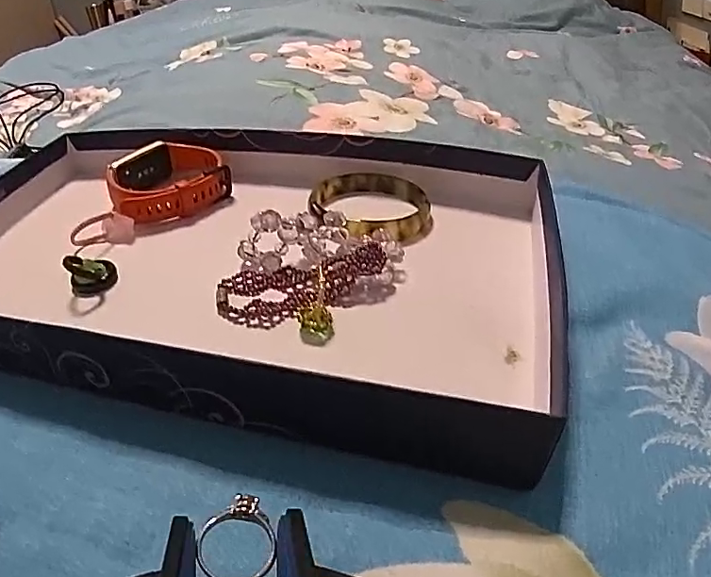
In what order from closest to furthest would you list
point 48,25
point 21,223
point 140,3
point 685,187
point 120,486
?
point 120,486 < point 21,223 < point 685,187 < point 140,3 < point 48,25

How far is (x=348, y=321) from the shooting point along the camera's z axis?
22.6cm

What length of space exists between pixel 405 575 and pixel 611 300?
16.2 centimetres

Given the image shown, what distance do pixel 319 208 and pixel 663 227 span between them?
0.629ft

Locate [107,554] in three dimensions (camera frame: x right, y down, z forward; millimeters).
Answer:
(-69, 75, 140)

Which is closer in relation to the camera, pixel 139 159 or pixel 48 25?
pixel 139 159

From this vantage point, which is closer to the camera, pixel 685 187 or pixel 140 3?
pixel 685 187

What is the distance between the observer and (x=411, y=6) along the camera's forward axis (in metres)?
1.268

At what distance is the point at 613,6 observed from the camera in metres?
1.755

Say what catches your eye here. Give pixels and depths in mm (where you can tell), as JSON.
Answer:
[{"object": "gold bangle", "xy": [372, 204]}, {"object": "silver ring", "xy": [237, 552]}, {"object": "dark blue tray", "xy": [230, 390], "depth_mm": 169}, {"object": "orange watch band", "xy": [169, 183]}, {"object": "green ring", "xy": [90, 277]}]

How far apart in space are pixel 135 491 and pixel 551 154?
53.7 cm

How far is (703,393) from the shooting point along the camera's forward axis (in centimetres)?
19.8

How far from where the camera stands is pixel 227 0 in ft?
4.898

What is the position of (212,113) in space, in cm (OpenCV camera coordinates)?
(-13.9, -18.4, 56.8)

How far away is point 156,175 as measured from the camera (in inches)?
12.83

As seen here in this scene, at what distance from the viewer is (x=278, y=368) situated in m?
0.159

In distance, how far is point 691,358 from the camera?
0.213 m

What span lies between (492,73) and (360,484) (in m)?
0.865
